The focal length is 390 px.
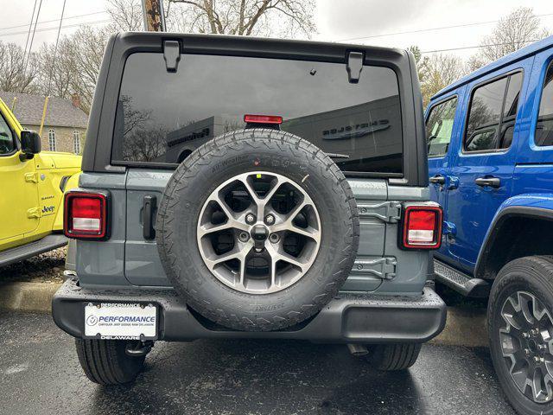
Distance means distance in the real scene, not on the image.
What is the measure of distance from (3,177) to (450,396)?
163 inches

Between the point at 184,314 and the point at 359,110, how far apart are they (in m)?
1.40

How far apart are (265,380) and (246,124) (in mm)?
1662

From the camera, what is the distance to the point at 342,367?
9.27 ft

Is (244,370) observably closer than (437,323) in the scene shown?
No

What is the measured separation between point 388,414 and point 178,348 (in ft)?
5.18

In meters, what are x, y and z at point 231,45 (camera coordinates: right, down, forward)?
(-0.24, -0.85, 2.08)

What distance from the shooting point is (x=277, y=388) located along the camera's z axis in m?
2.51

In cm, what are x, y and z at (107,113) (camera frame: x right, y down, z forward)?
(-87, -48, 202)

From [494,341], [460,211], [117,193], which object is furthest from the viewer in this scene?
[460,211]

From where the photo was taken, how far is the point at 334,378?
2.66 metres

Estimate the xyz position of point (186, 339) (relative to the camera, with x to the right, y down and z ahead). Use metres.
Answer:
(-0.45, 0.66, 1.96)

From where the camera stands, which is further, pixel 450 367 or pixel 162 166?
pixel 450 367

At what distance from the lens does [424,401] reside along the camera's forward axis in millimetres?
2439

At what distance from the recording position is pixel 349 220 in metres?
1.81

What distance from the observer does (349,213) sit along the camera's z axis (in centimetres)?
181

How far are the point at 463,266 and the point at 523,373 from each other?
114cm

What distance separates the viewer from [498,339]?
2455mm

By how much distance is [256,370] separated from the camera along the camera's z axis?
8.92ft

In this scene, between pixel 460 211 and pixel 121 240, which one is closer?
pixel 121 240

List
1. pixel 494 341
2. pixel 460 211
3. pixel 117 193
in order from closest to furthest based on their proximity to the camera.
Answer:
1. pixel 117 193
2. pixel 494 341
3. pixel 460 211

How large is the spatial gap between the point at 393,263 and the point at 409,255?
0.10 meters

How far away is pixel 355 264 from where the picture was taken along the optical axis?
2.11m
